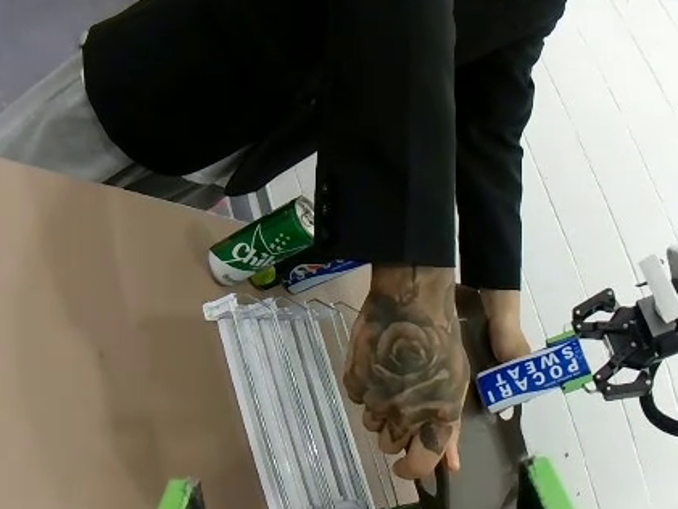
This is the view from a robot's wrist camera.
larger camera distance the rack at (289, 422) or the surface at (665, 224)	The surface at (665, 224)
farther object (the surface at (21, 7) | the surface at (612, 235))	The surface at (612, 235)
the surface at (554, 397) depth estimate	1.94 meters
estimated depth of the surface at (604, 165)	1.99 meters
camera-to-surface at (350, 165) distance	0.42 meters
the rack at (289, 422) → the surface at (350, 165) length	0.34 meters
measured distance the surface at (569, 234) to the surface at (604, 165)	0.30 meters
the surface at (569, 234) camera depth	2.01 meters
